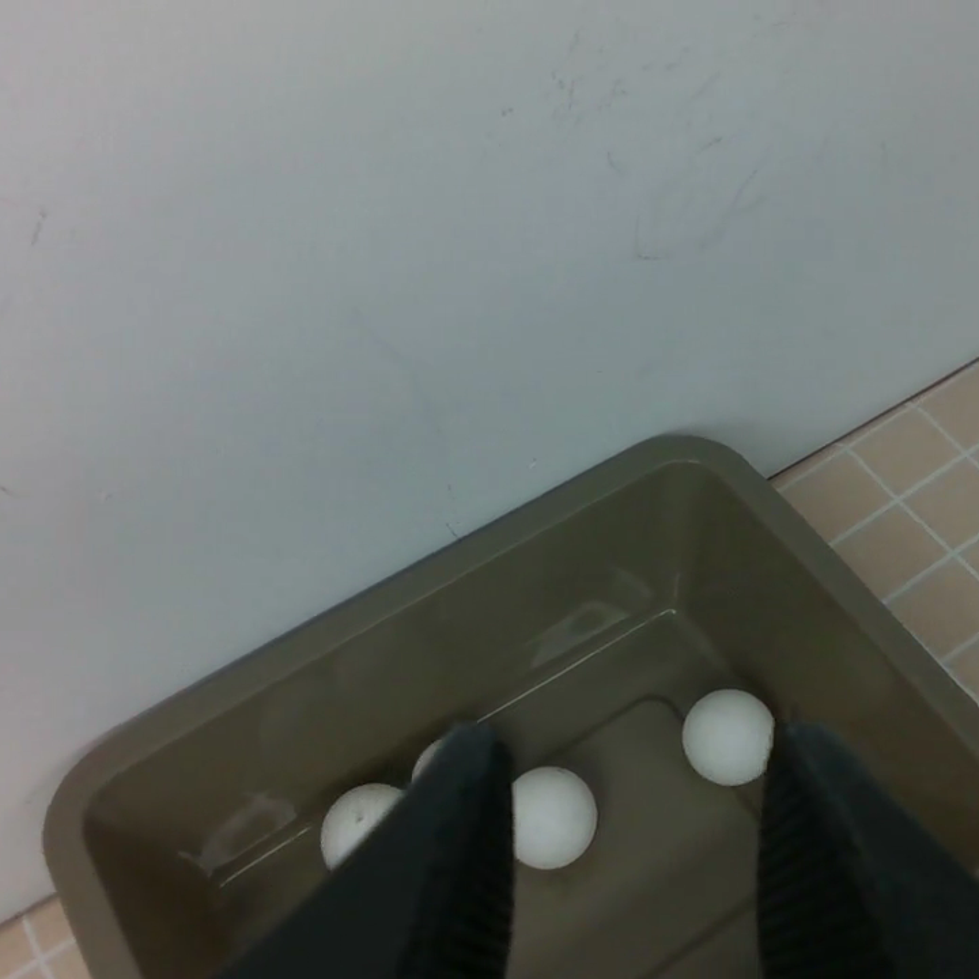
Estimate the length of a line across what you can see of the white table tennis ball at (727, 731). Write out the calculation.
Actual span ~ 3.9 cm
Edges: (715, 782), (738, 691)
Span in pixels = sqrt((738 - 715)**2 + (782 - 691)**2) = 94 px
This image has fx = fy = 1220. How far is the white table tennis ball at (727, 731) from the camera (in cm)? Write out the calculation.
Distance = focal length * actual span / span in pixels = 1220 * 3.9 / 94 = 50.6 cm
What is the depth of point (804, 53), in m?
0.418
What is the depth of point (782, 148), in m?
0.449
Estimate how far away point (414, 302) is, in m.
0.391
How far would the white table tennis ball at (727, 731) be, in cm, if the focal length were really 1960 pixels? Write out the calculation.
Distance = focal length * actual span / span in pixels = 1960 * 3.9 / 94 = 81.3 cm
